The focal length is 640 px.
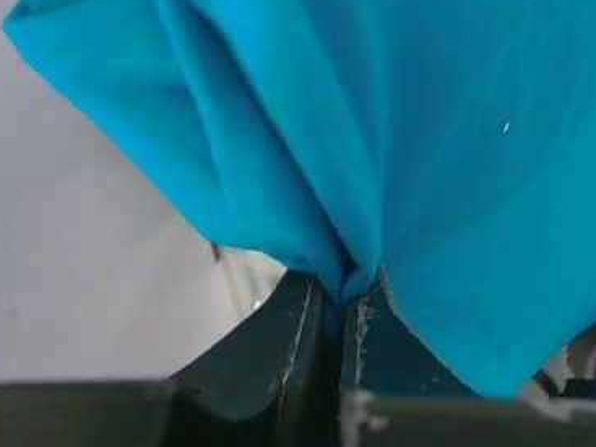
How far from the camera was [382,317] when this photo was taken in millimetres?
102

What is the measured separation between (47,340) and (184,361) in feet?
0.454

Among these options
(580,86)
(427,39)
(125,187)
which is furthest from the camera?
(125,187)

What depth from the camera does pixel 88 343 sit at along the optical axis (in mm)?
382

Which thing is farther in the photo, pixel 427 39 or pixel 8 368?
pixel 8 368

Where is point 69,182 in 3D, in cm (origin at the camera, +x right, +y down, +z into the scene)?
(-11.8, -2.1, 34.2)

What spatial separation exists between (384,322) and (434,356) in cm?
1.4

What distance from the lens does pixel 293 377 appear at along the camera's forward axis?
7.9 centimetres

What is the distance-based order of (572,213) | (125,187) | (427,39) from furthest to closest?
(125,187)
(572,213)
(427,39)

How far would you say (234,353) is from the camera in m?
0.089

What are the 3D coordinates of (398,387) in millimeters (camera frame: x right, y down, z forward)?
(12, 19, 75)

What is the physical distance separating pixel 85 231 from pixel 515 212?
23.7 cm

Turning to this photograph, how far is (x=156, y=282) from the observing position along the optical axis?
0.427 meters

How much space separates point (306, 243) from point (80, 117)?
24.6 centimetres

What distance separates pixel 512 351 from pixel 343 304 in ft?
0.501

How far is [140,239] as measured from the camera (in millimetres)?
403

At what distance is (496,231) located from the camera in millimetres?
219

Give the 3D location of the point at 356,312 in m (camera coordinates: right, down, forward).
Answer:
(0.010, 0.014, 0.104)

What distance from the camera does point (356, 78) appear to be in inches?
6.39

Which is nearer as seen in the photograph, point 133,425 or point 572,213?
point 133,425

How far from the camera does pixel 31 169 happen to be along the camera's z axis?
32.0cm

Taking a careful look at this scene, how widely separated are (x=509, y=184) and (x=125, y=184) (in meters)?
0.238
